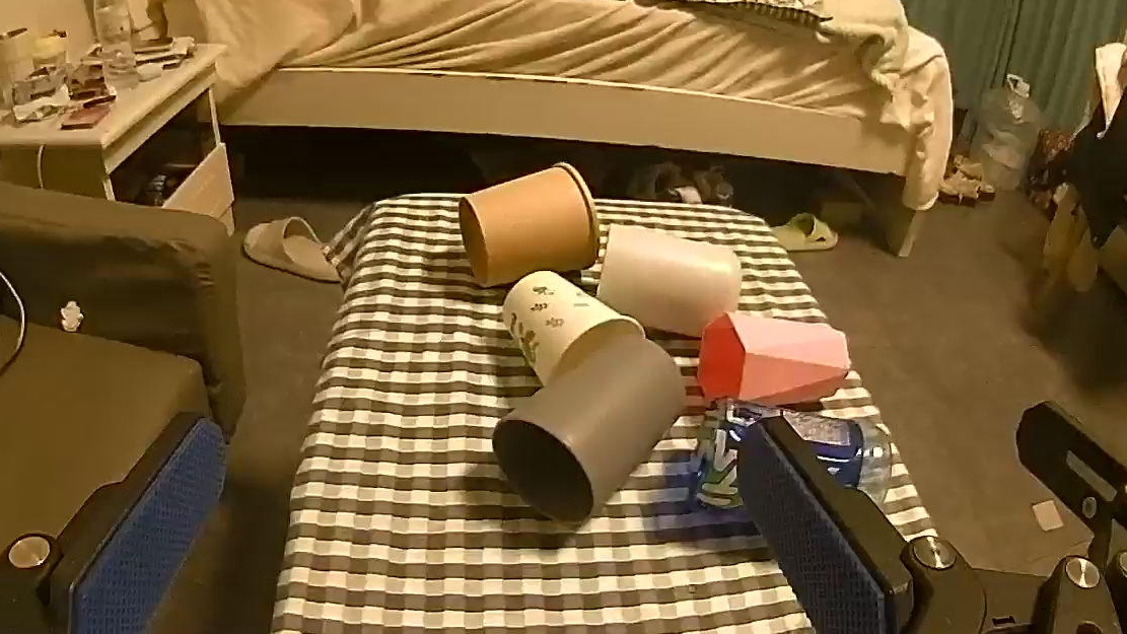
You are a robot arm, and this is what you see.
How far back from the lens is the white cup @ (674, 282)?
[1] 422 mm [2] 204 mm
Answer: 1
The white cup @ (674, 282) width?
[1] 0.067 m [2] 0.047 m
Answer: 1
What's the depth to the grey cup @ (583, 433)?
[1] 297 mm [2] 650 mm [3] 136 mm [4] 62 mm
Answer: 1
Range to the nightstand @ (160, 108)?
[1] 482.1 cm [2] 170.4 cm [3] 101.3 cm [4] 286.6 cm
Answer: 3
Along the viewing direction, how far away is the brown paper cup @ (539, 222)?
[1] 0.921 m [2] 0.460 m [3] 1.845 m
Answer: 2
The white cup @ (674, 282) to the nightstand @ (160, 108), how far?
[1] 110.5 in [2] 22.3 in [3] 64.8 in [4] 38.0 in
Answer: 4
